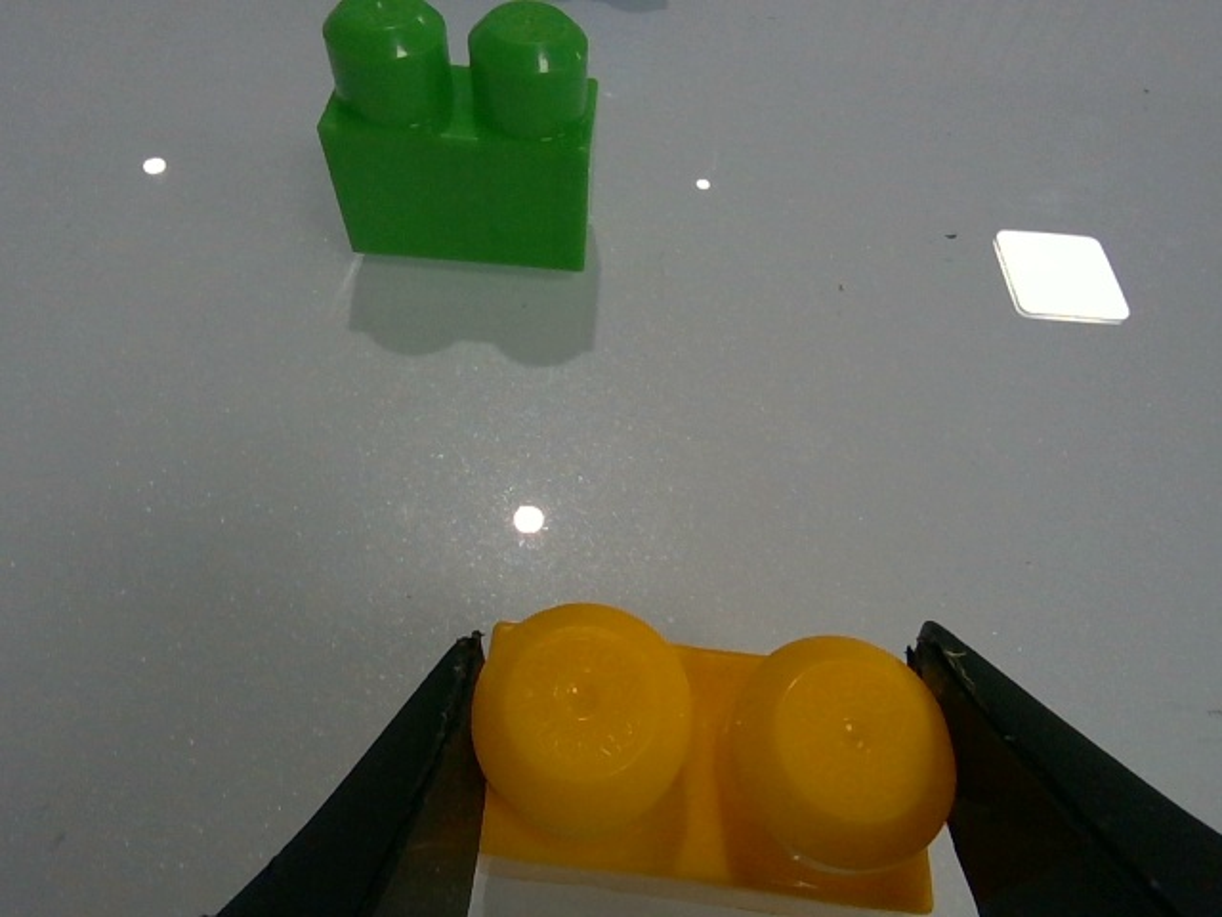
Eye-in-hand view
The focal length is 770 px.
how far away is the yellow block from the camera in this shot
0.080 m
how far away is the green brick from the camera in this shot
0.181 m
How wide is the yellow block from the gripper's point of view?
0.026 m
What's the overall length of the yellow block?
0.053 m
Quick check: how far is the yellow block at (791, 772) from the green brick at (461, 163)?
0.156 m
